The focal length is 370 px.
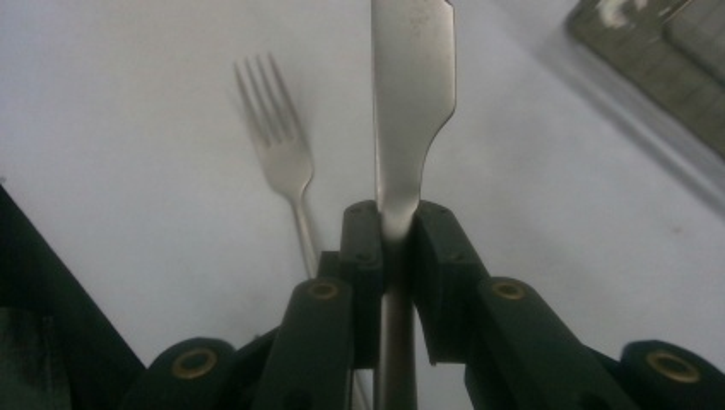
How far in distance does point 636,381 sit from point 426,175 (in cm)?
13.6

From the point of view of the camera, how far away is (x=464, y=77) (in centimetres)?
18.9

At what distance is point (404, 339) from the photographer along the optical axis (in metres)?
0.087

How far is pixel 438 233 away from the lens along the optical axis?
0.267 feet

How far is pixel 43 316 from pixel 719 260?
0.319 meters

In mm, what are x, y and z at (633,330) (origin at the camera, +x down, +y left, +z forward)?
(57, -123, 167)

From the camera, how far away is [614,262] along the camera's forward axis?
0.566 feet

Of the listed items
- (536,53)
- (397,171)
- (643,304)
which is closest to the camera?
(397,171)

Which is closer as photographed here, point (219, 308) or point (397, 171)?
point (397, 171)

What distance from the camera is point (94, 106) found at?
189 millimetres

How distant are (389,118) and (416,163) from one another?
11 millimetres

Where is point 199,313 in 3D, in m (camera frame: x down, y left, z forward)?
(0.050, 0.075, 0.172)

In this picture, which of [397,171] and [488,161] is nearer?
[397,171]

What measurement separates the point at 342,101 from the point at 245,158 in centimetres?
5.6

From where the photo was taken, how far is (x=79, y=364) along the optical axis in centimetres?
16.9

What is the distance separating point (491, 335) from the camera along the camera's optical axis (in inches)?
2.38

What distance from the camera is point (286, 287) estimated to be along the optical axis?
0.568 feet

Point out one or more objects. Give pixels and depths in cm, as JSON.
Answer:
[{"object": "knife", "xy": [411, 103], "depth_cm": 8.1}]
